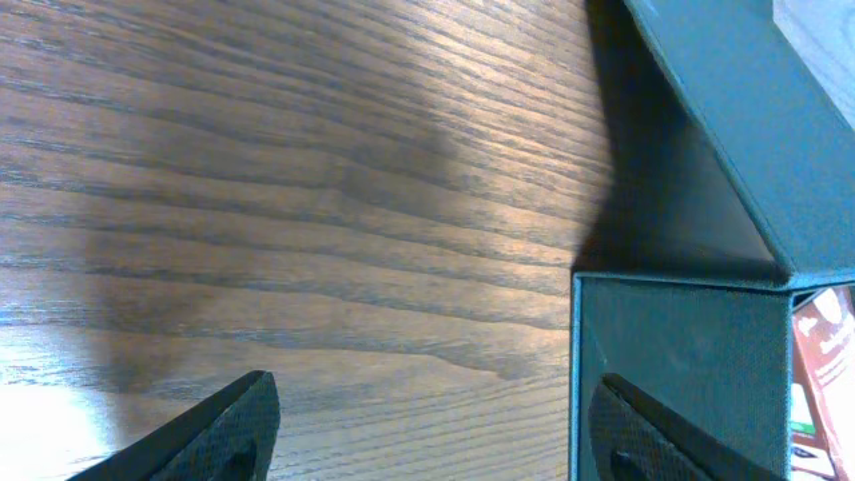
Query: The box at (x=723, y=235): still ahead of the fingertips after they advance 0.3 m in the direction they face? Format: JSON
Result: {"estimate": false}
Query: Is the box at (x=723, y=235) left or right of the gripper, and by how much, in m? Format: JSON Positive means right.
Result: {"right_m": 0.182}
